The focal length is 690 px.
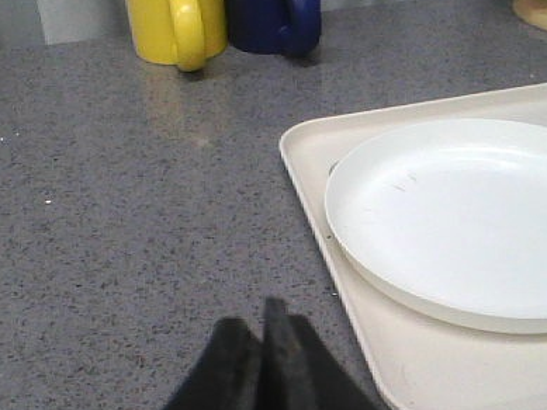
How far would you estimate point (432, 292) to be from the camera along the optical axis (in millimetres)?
353

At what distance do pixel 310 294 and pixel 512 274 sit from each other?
10.5 cm

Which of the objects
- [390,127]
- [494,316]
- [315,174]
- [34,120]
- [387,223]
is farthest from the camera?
[34,120]

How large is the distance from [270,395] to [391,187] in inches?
13.07

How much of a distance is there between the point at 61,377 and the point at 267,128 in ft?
0.82

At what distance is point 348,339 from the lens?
0.33m

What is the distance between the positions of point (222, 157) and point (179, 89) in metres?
0.12

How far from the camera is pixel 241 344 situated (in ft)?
0.35

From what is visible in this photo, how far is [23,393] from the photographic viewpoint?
12.52 inches

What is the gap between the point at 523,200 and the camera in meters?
0.41

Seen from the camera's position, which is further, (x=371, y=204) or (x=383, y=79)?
(x=383, y=79)

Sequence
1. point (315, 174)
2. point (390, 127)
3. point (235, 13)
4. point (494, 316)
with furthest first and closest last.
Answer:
point (235, 13)
point (390, 127)
point (315, 174)
point (494, 316)

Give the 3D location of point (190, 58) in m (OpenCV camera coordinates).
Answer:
(-0.068, -0.121, 0.568)

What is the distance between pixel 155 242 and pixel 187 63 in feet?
0.71

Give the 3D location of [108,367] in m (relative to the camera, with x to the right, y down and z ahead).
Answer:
(-0.079, 0.077, 0.328)

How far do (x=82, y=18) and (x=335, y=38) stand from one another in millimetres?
245

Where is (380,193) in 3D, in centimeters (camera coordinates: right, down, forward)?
(6.6, -0.7, 42.7)

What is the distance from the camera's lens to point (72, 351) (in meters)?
0.34

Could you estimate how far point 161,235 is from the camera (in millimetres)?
410

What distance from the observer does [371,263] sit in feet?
1.23

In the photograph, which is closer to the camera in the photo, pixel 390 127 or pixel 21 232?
pixel 21 232

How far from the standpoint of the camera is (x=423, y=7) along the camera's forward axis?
690mm

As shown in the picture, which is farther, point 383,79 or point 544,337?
point 383,79
